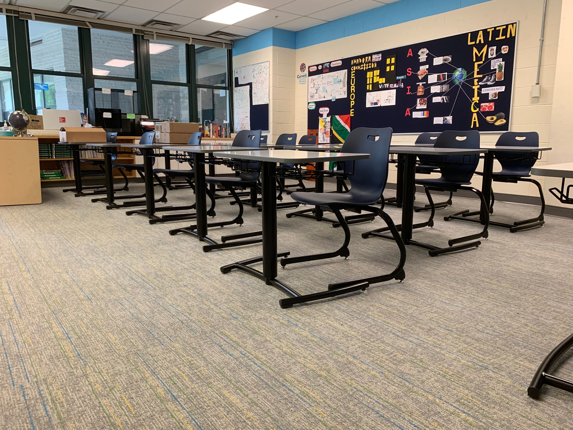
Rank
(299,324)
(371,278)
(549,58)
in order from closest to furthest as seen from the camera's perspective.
(299,324)
(371,278)
(549,58)

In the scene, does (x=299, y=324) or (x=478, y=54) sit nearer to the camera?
(x=299, y=324)

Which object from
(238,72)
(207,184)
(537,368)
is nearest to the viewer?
(537,368)

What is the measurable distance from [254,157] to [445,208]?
3.39 meters

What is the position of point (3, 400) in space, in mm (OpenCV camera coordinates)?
(-854, 560, 1240)

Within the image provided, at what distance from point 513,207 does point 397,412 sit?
4249mm

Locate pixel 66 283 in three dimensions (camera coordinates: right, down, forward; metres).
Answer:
(-1.20, 0.37, 2.24)

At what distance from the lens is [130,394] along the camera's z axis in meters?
1.27

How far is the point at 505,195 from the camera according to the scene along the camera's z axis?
5094 mm

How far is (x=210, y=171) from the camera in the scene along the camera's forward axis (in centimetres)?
602

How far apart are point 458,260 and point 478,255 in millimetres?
217

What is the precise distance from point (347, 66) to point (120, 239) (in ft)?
16.5

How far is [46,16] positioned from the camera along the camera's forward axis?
6.45m

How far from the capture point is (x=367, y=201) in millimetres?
2223

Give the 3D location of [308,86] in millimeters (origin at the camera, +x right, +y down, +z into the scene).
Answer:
(406, -2374, 7613)

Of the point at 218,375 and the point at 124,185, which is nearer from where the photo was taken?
the point at 218,375

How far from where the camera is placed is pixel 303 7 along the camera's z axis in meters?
6.29

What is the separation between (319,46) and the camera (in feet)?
24.0

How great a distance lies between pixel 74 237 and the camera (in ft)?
10.7

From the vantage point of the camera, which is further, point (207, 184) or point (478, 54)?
point (478, 54)

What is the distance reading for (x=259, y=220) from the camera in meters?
3.98

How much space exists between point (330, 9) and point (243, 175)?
4.10 metres

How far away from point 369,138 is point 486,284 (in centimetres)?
104
